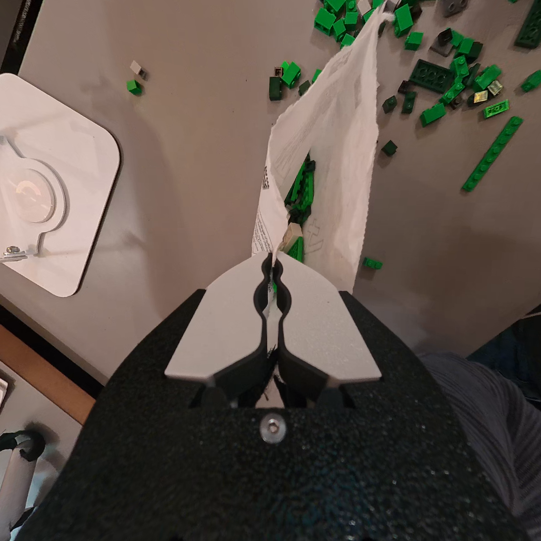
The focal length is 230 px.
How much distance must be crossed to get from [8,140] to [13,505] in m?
0.440

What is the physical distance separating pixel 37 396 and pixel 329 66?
1.511 ft

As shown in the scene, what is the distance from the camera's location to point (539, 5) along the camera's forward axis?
0.176 metres

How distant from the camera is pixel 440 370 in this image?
20.3 cm

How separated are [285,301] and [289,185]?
0.098m

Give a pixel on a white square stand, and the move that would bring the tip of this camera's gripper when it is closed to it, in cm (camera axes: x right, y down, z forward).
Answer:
(55, 181), offset (-25.2, -9.5, 12.2)

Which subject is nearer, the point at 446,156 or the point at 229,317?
the point at 229,317

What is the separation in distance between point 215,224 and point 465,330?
0.295 m

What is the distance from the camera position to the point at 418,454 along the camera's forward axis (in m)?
0.046

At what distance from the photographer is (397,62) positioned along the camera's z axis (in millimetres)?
200

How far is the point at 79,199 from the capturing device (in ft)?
0.890

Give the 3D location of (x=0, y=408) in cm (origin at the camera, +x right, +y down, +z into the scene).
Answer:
(-36.9, 18.9, 31.1)

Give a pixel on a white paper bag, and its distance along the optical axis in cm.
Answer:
(336, 164), 12.9 cm

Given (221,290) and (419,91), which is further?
(419,91)

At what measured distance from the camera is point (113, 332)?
1.029 feet

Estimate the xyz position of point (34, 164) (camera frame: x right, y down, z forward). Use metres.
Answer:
(-0.274, -0.123, 0.264)

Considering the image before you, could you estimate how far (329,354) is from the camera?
70mm

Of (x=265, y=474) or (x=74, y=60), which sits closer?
(x=265, y=474)

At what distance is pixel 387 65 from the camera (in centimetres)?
20.2
